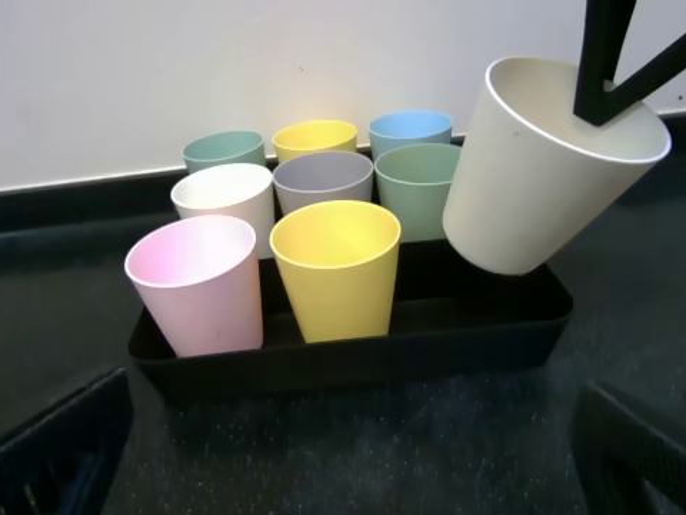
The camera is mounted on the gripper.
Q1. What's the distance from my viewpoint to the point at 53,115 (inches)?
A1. 17.8 in

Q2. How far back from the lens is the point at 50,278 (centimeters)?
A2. 42.3 cm

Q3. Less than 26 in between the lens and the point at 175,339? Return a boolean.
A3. True

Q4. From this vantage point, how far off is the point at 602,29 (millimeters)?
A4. 183 mm

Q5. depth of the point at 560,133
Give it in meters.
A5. 0.224 m

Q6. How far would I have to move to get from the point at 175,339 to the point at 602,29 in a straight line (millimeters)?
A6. 255 mm

